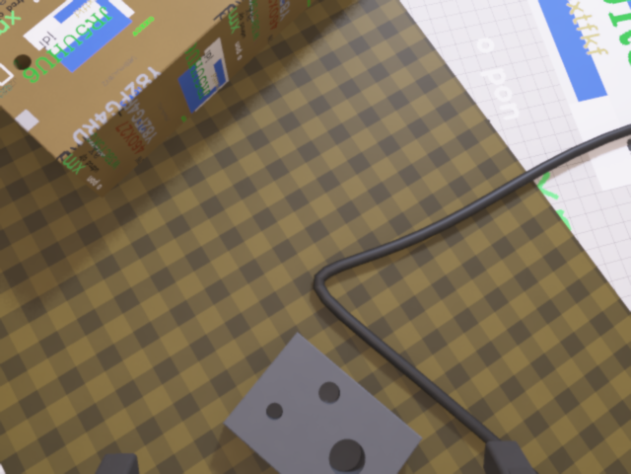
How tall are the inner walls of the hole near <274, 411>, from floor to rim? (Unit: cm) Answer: 0.8 cm
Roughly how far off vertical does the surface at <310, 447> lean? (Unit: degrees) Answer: 90 deg
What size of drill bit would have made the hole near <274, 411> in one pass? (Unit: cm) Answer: 0.7 cm
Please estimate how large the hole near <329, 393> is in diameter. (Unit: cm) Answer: 0.9 cm
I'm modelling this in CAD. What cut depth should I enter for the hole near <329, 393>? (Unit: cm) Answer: 0.6 cm
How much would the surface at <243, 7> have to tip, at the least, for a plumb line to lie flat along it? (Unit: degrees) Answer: 1 deg
